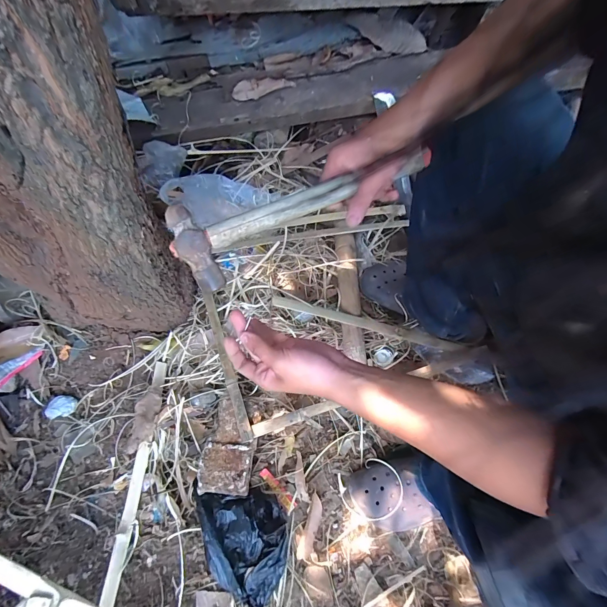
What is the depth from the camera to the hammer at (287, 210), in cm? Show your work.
Edge pixels: (170, 229), (425, 165)
True span across the view ≈ 29.7 cm
Span in the image = √((425 − 170)² + (229 − 165)²) = 263 px
Focal length ≈ 330 px
Distance from the camera = focal length × true span / span in the image = 330 × 29.7 / 263 = 37.3 cm
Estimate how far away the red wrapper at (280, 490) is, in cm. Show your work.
Edge pixels: (263, 468), (294, 508)
True span across the view ≈ 9.6 cm
Span in the image = √((294 − 263)² + (508 − 468)²) = 51 px
Distance from the camera = focal length × true span / span in the image = 330 × 9.6 / 51 = 62.1 cm
